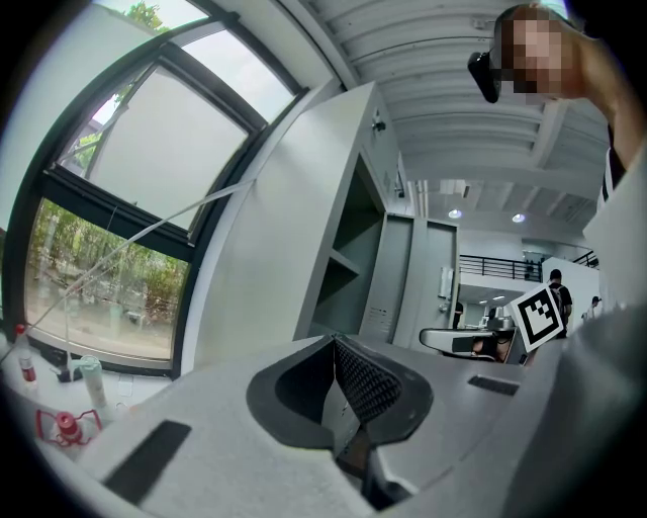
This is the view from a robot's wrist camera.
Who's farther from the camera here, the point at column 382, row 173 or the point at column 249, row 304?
The point at column 382, row 173 is further.
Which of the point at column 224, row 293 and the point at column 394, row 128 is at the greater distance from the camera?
Looks like the point at column 394, row 128.
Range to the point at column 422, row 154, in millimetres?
It's 1529 mm away.
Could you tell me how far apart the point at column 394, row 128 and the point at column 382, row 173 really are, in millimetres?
Just about 1642 mm.
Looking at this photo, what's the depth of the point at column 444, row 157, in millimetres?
I'd say 1364 mm.
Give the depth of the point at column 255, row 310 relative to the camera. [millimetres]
The depth is 256 mm.
